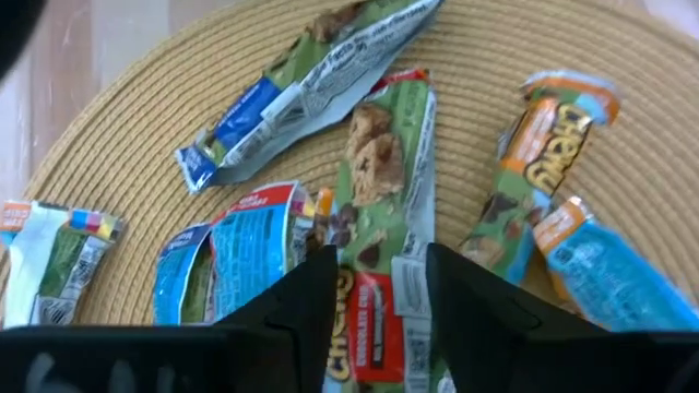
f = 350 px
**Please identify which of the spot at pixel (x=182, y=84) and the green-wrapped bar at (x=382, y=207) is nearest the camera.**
green-wrapped bar at (x=382, y=207)

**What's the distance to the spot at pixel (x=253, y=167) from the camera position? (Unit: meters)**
0.146

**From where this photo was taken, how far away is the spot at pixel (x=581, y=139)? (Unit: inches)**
4.8

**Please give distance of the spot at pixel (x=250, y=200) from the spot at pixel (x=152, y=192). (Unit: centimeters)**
6.8

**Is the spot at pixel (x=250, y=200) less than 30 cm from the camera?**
yes

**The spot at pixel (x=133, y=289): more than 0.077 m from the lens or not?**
yes

